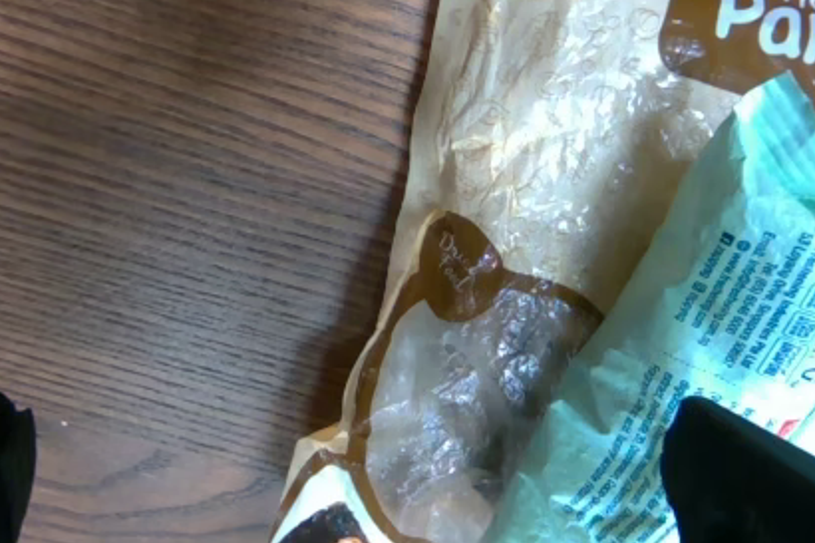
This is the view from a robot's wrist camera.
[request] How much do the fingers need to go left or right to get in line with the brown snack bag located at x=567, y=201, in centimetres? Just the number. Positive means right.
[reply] 4.6
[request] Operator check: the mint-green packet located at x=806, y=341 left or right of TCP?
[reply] right
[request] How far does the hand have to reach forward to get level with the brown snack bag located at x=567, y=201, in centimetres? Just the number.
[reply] 4.0
